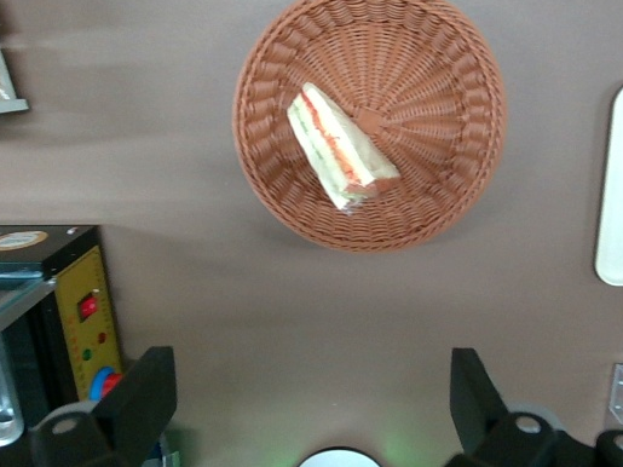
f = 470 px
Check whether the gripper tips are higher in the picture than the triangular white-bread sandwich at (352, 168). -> No.
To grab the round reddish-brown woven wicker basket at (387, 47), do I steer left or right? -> Right, as far as I can tell.
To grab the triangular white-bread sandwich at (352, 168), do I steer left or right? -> Right, as far as I can tell.
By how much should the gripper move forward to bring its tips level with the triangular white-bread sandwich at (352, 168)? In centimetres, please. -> Around 30.3cm to go.
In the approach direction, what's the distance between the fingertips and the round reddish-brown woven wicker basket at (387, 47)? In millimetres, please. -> Close to 385mm.
